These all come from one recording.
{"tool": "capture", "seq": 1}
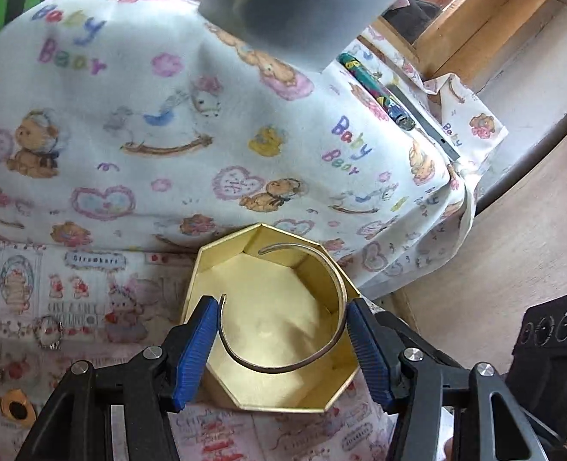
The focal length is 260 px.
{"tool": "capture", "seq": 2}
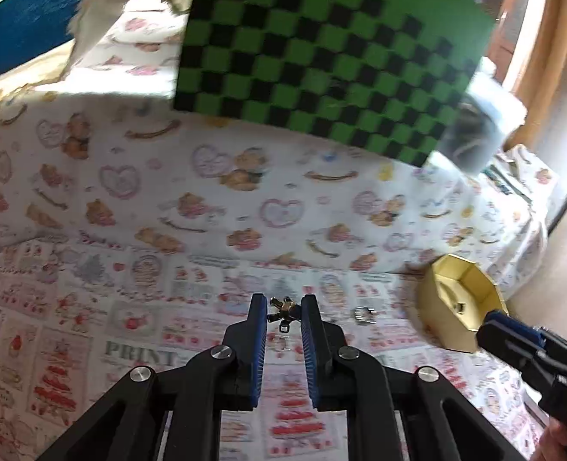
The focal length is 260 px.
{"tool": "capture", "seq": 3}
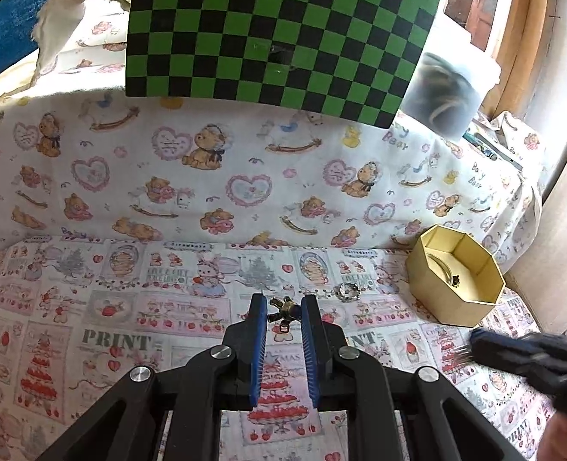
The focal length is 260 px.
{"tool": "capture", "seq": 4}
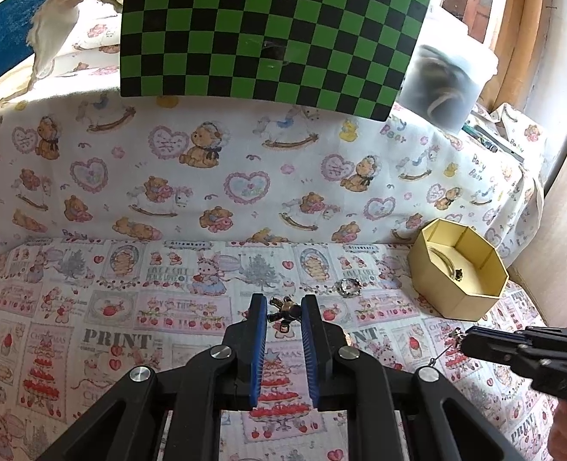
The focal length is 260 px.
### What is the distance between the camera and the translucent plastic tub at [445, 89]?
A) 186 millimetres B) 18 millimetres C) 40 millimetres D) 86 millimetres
A)

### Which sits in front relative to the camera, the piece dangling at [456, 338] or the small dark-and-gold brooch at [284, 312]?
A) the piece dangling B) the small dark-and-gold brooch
B)

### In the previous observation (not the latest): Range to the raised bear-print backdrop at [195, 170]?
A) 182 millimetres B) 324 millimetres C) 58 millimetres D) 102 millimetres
A)

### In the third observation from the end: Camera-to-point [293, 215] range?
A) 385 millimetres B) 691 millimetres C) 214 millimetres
C)

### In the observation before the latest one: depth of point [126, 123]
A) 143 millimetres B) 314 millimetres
A)

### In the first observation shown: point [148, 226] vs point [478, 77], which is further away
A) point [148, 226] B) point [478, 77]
B)

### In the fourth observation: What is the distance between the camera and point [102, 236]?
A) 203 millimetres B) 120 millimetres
A)

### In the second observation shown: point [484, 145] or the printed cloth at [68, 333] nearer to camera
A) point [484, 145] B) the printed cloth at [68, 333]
B)

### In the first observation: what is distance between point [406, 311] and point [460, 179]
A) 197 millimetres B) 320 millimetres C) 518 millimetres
A)

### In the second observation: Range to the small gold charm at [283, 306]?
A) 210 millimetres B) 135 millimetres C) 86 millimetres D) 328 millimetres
B)

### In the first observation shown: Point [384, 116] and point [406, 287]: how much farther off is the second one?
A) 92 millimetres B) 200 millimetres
B)

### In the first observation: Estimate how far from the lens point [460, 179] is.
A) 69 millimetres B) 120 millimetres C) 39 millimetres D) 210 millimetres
D)

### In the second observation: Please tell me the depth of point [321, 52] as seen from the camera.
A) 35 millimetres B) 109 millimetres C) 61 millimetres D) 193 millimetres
B)

